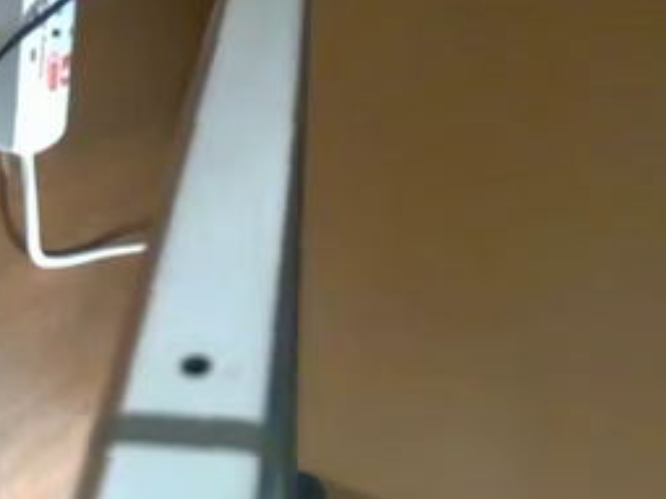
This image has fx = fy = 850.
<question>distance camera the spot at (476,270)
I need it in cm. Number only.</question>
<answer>83.4</answer>
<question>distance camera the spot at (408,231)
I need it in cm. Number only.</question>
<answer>84.8</answer>
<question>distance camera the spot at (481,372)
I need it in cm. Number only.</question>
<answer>85.7</answer>
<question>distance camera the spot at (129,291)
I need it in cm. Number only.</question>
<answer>74.9</answer>
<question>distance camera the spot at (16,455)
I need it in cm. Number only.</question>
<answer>62.2</answer>
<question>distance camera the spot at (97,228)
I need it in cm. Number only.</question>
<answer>66.2</answer>
